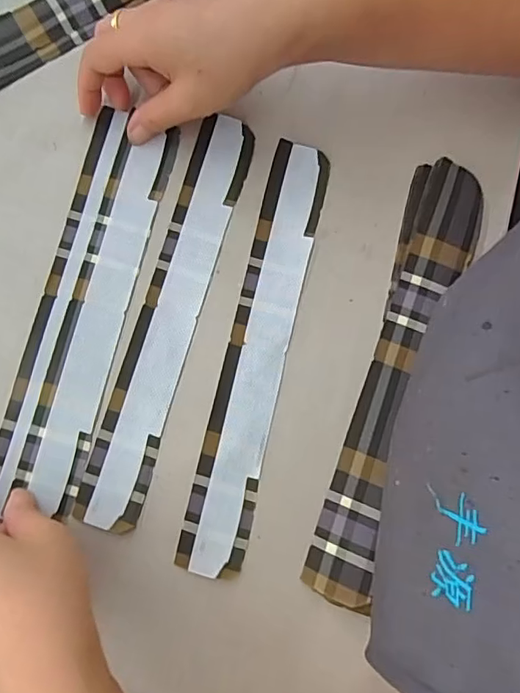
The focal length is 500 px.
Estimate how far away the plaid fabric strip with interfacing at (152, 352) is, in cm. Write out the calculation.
Edges: (237, 118), (100, 528)
Real size ≈ 26.3 cm
Size in the image = √((237 - 100)² + (528 - 118)²) = 432 px
Distance = focal length × real size / size in the image = 500 × 26.3 / 432 = 30.4 cm
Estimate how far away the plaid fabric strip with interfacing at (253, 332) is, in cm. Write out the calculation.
Edges: (311, 149), (205, 576)
Real size ≈ 26.2 cm
Size in the image = √((311 - 205)² + (576 - 149)²) = 440 px
Distance = focal length × real size / size in the image = 500 × 26.2 / 440 = 29.8 cm
